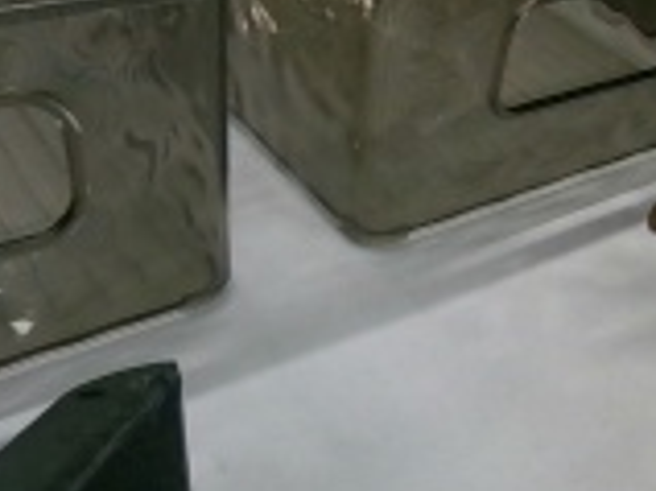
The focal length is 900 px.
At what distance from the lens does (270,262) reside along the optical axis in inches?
8.97

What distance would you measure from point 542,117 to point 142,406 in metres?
0.175

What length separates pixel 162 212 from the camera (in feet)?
0.628

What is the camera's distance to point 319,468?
177 mm

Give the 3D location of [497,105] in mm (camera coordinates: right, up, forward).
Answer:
(42, 35, 223)

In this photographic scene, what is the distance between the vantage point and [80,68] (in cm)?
16.3

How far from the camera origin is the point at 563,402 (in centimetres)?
19.4

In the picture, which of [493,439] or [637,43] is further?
[637,43]

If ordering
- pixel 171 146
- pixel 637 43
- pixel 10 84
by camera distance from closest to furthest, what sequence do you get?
pixel 10 84
pixel 171 146
pixel 637 43

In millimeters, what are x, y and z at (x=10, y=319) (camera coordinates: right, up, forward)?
(-62, -15, 186)

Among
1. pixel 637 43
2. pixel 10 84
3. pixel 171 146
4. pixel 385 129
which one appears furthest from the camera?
pixel 637 43

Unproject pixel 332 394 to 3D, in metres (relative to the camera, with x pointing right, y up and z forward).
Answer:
(0.001, -0.032, 0.193)

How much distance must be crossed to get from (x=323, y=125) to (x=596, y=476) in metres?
0.109

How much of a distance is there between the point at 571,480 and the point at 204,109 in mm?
105

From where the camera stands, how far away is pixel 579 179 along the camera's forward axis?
0.873 ft

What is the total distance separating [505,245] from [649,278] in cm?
4.0

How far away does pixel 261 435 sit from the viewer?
0.183m

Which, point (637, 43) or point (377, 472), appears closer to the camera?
point (377, 472)

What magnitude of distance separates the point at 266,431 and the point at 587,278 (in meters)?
0.098

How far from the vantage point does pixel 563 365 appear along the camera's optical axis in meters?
0.203

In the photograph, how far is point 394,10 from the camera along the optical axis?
0.637ft

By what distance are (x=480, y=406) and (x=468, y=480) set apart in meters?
0.021

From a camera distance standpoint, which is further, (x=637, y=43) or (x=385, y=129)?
(x=637, y=43)
